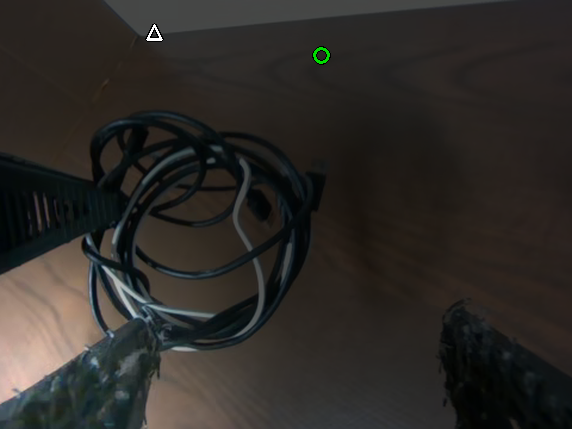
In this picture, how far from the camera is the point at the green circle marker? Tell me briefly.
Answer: About 54 cm.
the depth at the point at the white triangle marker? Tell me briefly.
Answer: Estimated at 89 cm.
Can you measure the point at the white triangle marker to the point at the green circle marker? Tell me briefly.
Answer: approx 54 cm
